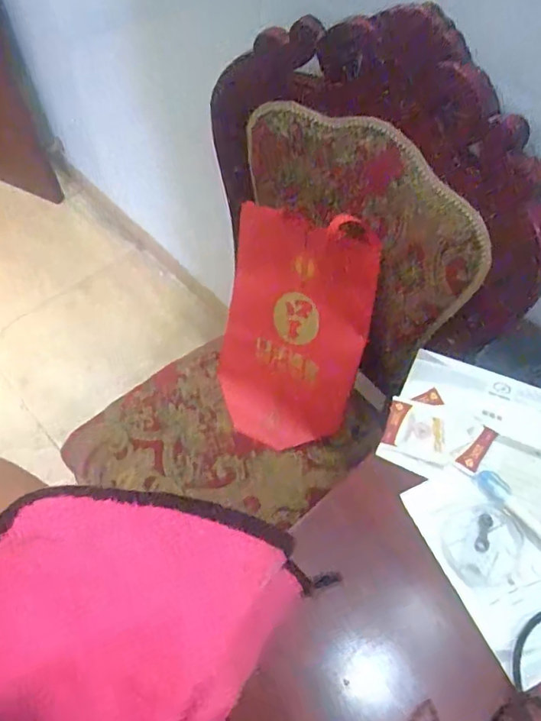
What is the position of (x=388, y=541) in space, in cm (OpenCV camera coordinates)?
(12.9, 19.7, 59.6)

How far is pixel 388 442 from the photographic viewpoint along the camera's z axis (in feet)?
2.104

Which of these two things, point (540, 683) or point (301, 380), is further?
point (301, 380)

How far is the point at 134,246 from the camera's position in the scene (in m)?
2.048

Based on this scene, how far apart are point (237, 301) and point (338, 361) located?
227 millimetres

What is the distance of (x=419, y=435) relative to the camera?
632mm

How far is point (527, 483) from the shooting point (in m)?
0.600

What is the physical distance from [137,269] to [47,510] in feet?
6.170

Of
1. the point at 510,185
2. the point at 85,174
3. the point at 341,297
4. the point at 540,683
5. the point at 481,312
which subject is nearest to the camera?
the point at 540,683

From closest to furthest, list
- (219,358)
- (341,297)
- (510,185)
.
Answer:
(510,185) < (341,297) < (219,358)

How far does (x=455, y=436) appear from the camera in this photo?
0.638 meters

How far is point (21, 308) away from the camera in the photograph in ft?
6.365

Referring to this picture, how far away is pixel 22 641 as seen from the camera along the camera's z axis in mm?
201

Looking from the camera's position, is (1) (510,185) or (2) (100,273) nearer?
(1) (510,185)

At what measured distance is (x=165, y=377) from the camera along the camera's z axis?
105.0 centimetres

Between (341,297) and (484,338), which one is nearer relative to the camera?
(484,338)

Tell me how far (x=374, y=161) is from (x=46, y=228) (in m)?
1.664

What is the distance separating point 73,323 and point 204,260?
20.97 inches

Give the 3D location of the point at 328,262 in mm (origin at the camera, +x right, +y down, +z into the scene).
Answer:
(91, -153, 855)

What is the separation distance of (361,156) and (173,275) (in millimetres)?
1353

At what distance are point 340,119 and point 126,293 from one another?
140.5 cm

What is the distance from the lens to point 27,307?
1.952m

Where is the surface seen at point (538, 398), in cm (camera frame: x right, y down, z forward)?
(31.4, 4.4, 64.2)
